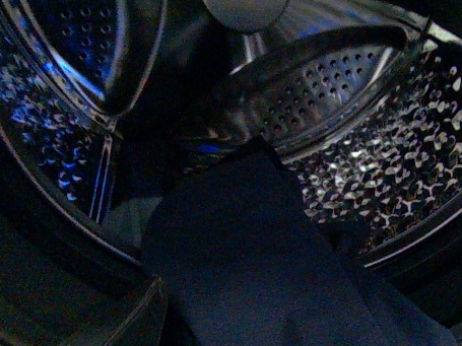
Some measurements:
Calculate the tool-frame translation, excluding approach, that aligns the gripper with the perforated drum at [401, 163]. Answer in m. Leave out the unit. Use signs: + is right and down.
0.130, 0.125
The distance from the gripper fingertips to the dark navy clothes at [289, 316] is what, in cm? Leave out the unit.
16.0
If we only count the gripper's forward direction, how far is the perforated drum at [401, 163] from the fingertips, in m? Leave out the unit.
0.390
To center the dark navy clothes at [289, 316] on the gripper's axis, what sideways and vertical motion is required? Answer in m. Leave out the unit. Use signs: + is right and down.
-0.010, 0.114
